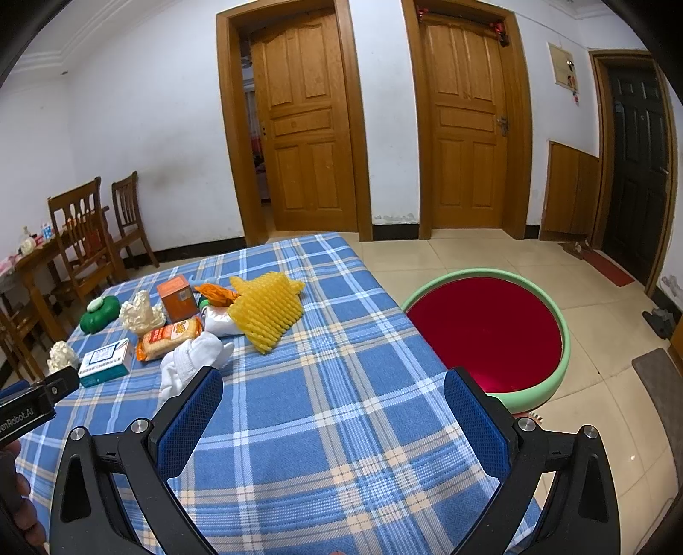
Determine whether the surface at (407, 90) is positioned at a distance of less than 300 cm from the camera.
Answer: Yes.
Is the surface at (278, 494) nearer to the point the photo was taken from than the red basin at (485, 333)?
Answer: Yes.
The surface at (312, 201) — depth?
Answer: Approx. 211.9 cm.
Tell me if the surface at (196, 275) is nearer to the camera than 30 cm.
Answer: No.
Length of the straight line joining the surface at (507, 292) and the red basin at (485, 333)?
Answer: Approx. 9.2 cm.
